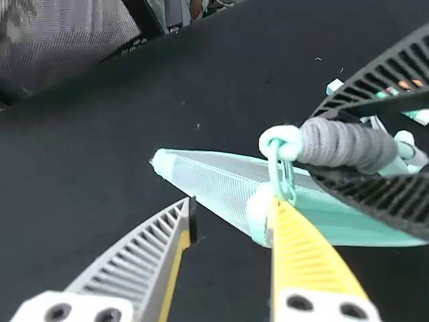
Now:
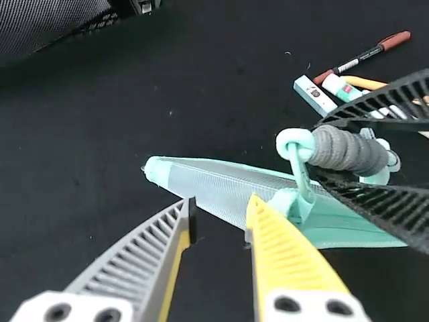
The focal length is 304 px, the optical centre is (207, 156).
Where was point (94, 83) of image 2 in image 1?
[123, 102]
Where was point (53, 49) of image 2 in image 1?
[87, 73]
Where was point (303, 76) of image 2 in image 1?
[336, 79]
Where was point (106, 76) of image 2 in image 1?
[135, 94]
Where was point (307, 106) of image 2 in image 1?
hidden
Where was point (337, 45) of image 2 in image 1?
[371, 47]
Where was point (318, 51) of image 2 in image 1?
[351, 54]
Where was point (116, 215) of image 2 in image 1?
hidden
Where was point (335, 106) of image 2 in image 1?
hidden
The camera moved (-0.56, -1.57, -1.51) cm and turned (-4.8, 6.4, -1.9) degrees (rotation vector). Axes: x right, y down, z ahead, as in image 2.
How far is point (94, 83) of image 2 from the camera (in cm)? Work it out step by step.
Same point in image 1: (123, 102)
Lens distortion: small
Corrected for the turn = (123, 102) rotated by (4.8, -6.4, 1.9) degrees = (85, 69)
Shift in y = 69 - 83 = -14 px
Pixels from centre = 69 - 156 = -87 px
Depth = (focal length * move down - pixels from centre * move ahead) / shift = (304 * (-1.57) - (-87) * (-1.51)) / (-14) = (-477.28 - 131.37) / (-14) = -608.65 / (-14) = 43.5 cm
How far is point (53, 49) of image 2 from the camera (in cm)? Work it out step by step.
Same point in image 1: (87, 73)
Lens distortion: small
Corrected for the turn = (87, 73) rotated by (4.8, -6.4, 1.9) degrees = (45, 35)
Shift in y = 35 - 49 = -14 px
Pixels from centre = 35 - 156 = -121 px
Depth = (focal length * move down - pixels from centre * move ahead) / shift = (304 * (-1.57) - (-121) * (-1.51)) / (-14) = (-477.28 - 182.71) / (-14) = -659.99 / (-14) = 47.1 cm
